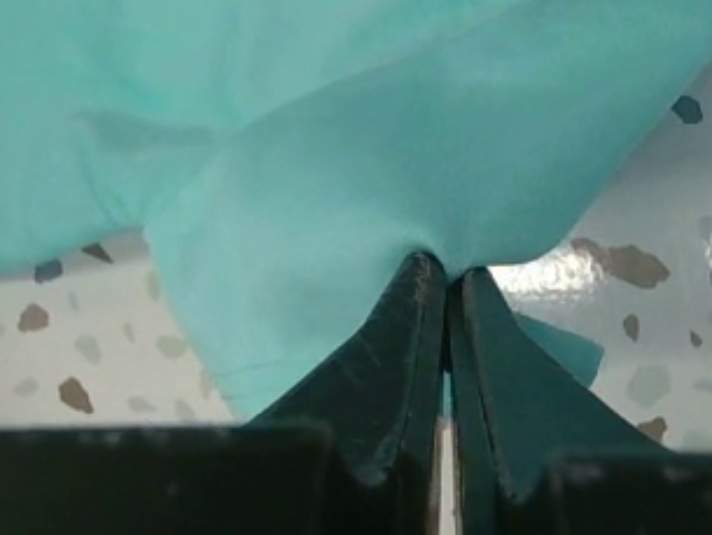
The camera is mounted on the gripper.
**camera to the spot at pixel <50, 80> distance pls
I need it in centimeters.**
38.1cm

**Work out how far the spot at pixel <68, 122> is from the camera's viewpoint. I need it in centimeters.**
38.1cm

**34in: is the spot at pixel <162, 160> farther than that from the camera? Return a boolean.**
false

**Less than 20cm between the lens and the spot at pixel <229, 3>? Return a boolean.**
false

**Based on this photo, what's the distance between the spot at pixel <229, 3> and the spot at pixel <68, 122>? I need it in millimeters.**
96mm

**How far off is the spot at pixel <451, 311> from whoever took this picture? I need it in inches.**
4.8in

